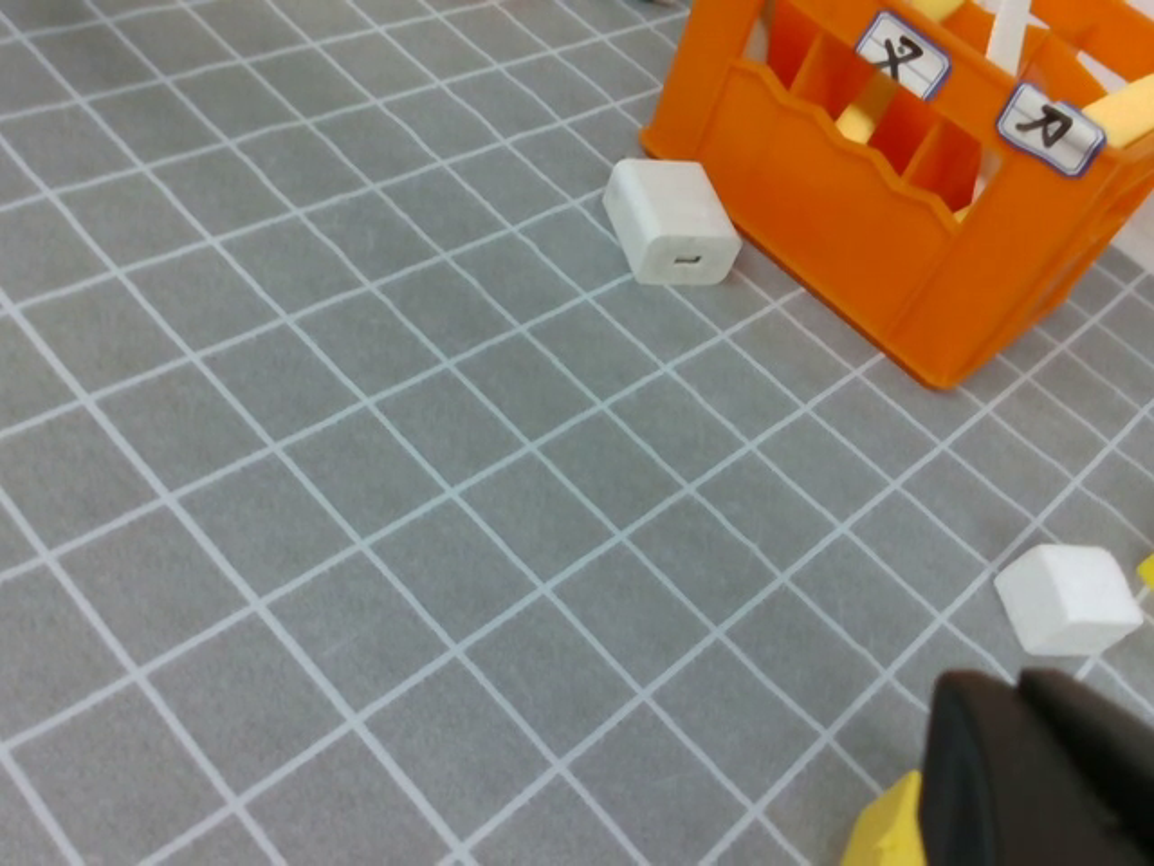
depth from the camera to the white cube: around 0.396 m
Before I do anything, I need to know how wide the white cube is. around 0.045 m
